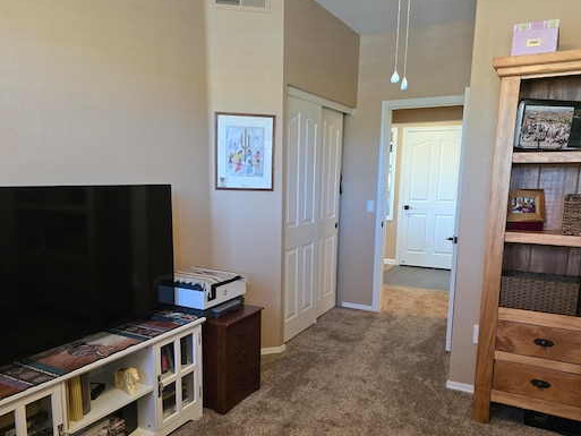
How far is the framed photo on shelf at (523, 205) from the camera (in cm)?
273.4
